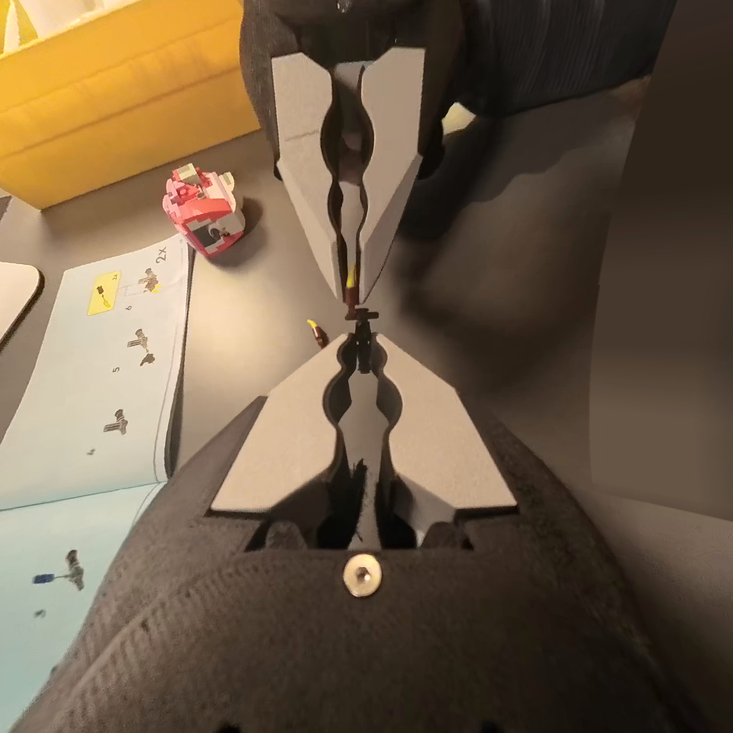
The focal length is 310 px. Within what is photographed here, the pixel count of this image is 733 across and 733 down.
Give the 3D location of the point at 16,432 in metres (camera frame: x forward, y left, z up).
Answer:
(0.212, 0.241, -0.045)

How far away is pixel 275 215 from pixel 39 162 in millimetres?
226

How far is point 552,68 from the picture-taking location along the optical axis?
0.209m

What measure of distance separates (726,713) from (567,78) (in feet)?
1.120

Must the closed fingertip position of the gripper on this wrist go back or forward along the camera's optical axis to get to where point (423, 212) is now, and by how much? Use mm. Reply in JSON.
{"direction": "forward", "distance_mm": 70}

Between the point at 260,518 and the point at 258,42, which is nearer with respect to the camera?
the point at 260,518

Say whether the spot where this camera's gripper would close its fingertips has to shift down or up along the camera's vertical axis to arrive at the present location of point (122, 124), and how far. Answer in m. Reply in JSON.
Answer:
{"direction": "up", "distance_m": 0.192}

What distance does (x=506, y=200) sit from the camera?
213 millimetres

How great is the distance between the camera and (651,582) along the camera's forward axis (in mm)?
125

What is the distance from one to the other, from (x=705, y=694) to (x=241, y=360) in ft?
0.842

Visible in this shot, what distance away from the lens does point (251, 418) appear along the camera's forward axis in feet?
0.283

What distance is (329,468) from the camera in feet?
0.237

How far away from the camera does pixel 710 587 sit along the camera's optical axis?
122 millimetres

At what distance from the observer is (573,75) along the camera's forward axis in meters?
0.214

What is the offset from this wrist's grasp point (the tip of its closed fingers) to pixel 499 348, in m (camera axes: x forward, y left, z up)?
(0.022, -0.075, -0.005)

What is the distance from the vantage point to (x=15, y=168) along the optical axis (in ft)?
0.894

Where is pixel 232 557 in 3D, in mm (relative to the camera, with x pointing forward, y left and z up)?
(56, 24, -35)

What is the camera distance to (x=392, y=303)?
198mm

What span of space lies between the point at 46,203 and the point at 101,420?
27.0 cm

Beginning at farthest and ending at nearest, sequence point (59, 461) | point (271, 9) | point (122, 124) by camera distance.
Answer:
point (122, 124), point (59, 461), point (271, 9)

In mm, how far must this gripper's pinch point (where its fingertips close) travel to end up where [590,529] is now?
112

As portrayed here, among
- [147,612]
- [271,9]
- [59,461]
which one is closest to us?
[147,612]

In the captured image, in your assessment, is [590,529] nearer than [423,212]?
Yes

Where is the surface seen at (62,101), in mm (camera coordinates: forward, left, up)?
(238, 236, 206)

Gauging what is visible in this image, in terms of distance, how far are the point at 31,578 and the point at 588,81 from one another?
0.455 metres

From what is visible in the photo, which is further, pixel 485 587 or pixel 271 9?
pixel 271 9

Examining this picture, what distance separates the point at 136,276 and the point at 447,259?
0.809ft
